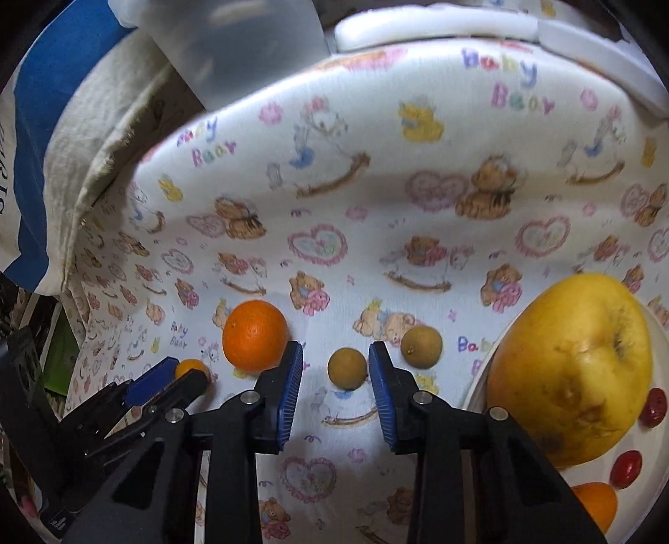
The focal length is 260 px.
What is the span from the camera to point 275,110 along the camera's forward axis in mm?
82

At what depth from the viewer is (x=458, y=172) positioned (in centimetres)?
9.1

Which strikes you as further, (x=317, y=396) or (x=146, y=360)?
(x=146, y=360)

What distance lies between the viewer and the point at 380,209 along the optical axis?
4.62 inches

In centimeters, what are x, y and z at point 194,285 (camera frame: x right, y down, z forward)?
(-13.0, 0.3, 21.2)

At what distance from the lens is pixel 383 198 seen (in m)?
0.112

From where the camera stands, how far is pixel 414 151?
87 mm

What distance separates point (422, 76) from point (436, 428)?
0.112 meters

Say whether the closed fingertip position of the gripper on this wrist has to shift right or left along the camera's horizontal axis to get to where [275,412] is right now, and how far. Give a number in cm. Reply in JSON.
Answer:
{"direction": "left", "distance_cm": 2.0}

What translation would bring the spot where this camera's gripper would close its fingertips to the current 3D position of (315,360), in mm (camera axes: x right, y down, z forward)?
(-14, 16, 38)

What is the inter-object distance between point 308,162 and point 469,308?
12.8 centimetres

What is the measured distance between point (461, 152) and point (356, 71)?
0.050 metres

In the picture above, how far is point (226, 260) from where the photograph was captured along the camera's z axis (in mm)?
178

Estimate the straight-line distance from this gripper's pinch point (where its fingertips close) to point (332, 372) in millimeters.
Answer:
21

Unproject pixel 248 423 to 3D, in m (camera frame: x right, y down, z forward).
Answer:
(-0.026, 0.042, 0.065)

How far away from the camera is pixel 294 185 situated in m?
0.111

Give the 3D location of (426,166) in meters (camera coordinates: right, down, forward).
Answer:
(0.037, -0.047, 0.092)

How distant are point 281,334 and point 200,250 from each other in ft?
0.290

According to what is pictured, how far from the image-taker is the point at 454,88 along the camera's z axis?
63 millimetres

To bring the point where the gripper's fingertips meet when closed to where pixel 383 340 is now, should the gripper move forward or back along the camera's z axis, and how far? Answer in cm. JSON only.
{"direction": "forward", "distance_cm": 3.1}

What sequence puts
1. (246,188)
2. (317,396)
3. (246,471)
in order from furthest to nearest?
1. (317,396)
2. (246,188)
3. (246,471)

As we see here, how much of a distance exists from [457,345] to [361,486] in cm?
10.3

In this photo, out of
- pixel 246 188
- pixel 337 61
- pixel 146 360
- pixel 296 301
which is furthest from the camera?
pixel 146 360

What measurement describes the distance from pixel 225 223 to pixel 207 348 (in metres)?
0.120

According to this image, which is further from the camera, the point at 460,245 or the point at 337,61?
the point at 460,245

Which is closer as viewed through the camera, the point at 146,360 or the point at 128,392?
the point at 128,392

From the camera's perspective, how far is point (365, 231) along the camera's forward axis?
0.433 ft
